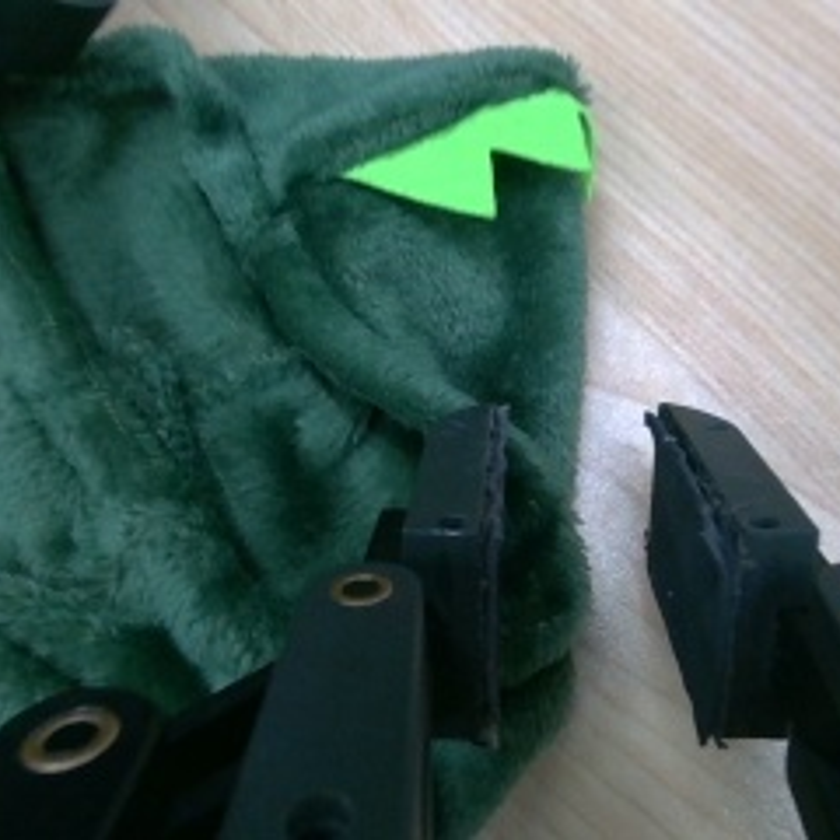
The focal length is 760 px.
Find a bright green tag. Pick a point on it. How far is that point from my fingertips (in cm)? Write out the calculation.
Where the fingertips would meet: pixel (573, 463), depth ≈ 11.2 cm
Bright green tag: pixel (435, 169), depth ≈ 11.3 cm
Ahead = object depth − fingertip depth = 11.3 − 11.2 = 0.1 cm
Right of the fingertips ≈ -2.0 cm
Down from the fingertips ≈ -4.4 cm
Total distance = √(ahead² + right² + down²) = √(0.1² + (-2.0)² + (-4.4)²) = 4.8 cm
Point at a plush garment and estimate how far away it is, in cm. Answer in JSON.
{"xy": [173, 334], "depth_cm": 11.2}
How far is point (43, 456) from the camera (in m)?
0.10
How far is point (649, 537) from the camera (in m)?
0.11
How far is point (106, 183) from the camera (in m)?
0.13
